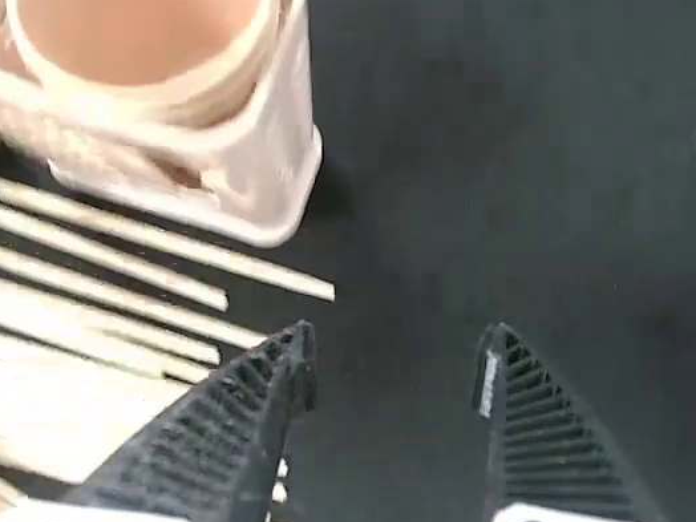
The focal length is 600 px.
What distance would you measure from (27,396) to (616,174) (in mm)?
327

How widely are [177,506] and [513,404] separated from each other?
0.184ft

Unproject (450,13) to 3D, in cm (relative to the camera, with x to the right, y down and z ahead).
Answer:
(5.7, -13.7, 33.2)

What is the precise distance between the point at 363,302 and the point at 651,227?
0.159 meters

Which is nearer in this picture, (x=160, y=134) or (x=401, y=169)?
(x=160, y=134)

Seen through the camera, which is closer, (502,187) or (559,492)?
(559,492)

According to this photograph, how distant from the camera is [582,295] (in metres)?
0.318

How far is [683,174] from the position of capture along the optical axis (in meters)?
0.326

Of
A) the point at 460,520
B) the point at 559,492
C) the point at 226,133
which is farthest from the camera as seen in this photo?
the point at 460,520

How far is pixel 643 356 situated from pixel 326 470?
0.571 feet

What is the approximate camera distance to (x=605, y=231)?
322mm

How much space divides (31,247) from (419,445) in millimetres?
224

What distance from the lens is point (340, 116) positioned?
324 millimetres

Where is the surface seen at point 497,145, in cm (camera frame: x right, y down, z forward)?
(8.1, -6.3, 32.5)

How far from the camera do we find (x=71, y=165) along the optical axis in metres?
0.292

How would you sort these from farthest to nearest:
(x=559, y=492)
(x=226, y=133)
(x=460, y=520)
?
1. (x=460, y=520)
2. (x=226, y=133)
3. (x=559, y=492)

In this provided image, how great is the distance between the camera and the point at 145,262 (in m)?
0.315

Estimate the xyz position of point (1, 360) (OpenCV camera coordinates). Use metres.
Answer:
(-0.175, 0.050, 0.309)

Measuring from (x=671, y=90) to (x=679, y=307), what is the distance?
118 millimetres

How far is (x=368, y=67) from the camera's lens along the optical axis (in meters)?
0.327

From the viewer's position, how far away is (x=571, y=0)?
1.095 feet

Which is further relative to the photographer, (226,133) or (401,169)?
(401,169)

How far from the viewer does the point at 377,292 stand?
0.316 meters
